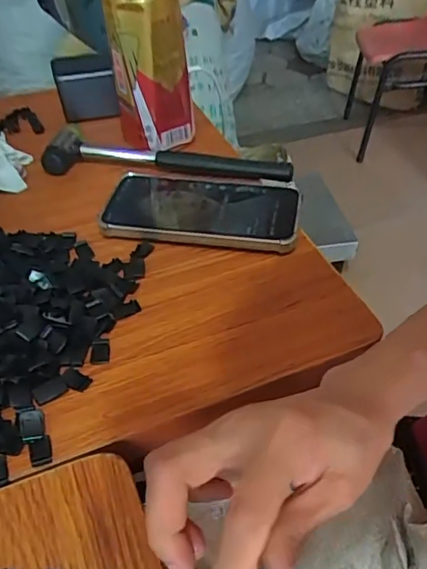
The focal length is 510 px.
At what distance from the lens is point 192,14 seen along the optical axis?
4.544 feet

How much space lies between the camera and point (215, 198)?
0.469 m

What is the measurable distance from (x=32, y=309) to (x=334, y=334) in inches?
8.52

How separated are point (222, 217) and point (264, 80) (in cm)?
173.0

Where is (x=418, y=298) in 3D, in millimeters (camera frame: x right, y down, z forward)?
(670, 46, 1637)

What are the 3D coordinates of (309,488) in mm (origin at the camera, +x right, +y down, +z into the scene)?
(41, 88, 209)

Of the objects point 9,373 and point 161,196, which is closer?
point 9,373

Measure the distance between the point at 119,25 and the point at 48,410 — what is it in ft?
1.117

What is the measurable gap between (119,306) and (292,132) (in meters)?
1.426

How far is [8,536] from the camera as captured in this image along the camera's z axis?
0.272 meters

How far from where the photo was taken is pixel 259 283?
408 millimetres

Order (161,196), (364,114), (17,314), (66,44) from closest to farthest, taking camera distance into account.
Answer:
(17,314), (161,196), (66,44), (364,114)

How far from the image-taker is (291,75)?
6.797 feet

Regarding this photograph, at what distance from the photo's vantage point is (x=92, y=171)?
1.772 feet

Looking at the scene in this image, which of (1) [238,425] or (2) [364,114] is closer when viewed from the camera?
(1) [238,425]

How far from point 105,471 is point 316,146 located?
142.9cm

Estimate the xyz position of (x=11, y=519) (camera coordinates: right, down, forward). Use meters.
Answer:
(-0.111, 0.130, 0.279)

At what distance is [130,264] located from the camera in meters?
0.428

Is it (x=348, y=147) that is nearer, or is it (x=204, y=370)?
(x=204, y=370)

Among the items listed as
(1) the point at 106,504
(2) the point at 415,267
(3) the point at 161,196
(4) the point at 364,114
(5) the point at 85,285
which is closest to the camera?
(1) the point at 106,504

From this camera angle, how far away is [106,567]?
25.7cm

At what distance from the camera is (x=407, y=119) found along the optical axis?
1.681 m

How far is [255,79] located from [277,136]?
380mm
